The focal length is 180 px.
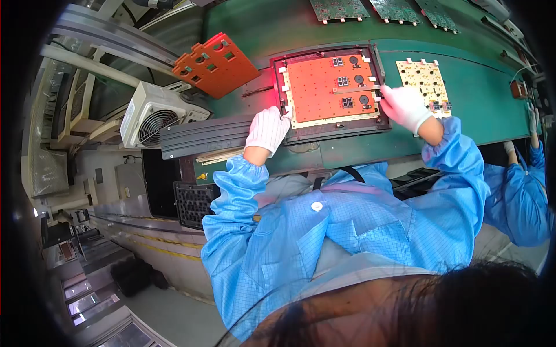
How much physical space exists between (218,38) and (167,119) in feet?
0.744

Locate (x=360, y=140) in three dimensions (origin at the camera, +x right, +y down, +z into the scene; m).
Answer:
(0.181, -0.069, 0.410)

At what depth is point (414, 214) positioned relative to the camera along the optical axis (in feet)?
0.715

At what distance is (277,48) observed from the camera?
0.451m

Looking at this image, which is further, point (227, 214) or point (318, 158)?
point (318, 158)

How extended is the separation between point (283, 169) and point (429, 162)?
354 mm

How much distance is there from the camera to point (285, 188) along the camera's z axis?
0.580 meters

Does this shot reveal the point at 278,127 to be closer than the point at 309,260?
No

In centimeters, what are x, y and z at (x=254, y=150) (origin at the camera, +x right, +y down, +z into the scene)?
(-6.4, -3.5, 34.8)

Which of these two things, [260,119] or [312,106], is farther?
[312,106]

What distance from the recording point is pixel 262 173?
1.141 ft

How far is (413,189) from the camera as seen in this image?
0.729 m

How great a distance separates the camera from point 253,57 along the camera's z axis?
1.538 ft

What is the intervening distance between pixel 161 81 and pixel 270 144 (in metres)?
0.398

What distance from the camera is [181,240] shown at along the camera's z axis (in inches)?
70.13

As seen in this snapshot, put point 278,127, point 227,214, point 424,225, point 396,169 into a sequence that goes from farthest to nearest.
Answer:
point 396,169, point 278,127, point 227,214, point 424,225

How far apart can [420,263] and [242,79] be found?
0.554m

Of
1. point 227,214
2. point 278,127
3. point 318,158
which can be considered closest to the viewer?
point 227,214

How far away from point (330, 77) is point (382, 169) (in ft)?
1.162

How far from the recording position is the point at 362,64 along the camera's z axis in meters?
0.351

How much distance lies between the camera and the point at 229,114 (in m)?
0.497

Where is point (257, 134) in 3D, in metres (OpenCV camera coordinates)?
(-0.060, -0.069, 0.353)

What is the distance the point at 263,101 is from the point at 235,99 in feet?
0.316
